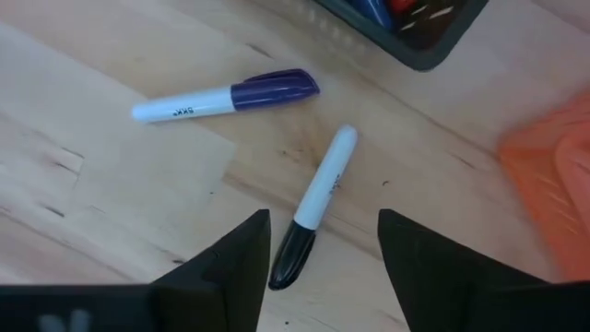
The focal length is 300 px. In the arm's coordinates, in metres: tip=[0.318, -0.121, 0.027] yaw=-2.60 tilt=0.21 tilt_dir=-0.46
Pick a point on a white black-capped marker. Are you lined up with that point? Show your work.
White black-capped marker: pixel (314, 203)
Going straight down, the gripper lands at: (326, 195)
Gap right in the picture ≈ -0.005 m
Gap up in the picture ≈ -0.004 m
Picture right, in the arm's axes = (cos(yaw), sin(yaw)) = (cos(-2.60), sin(-2.60)) = (-0.857, -0.516)
Picture up, in the arm's axes = (-sin(yaw), cos(yaw)) = (0.516, -0.857)
Move = gap right × picture right + gap up × picture up = -0.005 × (-0.857, -0.516) + (-0.004) × (0.516, -0.857) = (0.002, 0.006) m
Goal = tip + move = (0.318, -0.121) + (0.002, 0.006) = (0.320, -0.115) m
Length of the move = √(0.002² + 0.006²) = 0.006 m
Lined up (within 0.02 m)? 0.006 < 0.02, so yes
